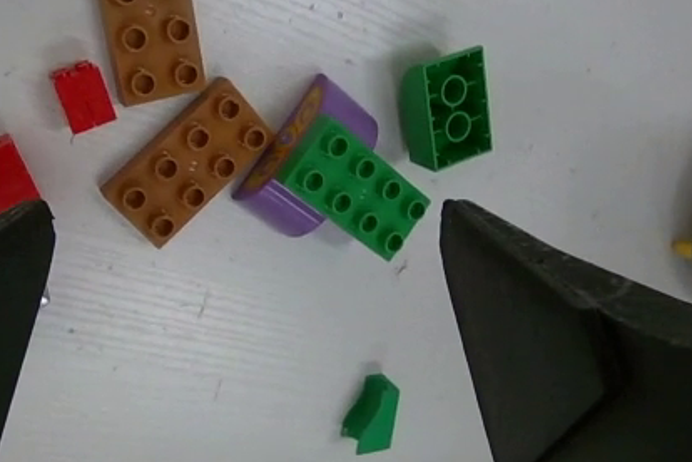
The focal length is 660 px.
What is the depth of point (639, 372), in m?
0.071
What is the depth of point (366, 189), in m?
0.257
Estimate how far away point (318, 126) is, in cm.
24.8
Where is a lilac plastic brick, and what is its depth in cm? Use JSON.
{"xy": [264, 193], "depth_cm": 25.4}
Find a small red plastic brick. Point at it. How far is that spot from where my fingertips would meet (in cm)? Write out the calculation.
Where the fingertips would meet: pixel (241, 214), depth: about 14.9 cm
Small red plastic brick: pixel (79, 84), depth: about 21.9 cm
Forward = object depth - fingertip depth = 21.9 - 14.9 = 7.0 cm
Right of the fingertips: about -5.7 cm
Down from the fingertips: about -3.6 cm
Distance = sqrt(forward^2 + right^2 + down^2) = sqrt(7.0^2 + (-5.7)^2 + (-3.6)^2) = 9.7 cm
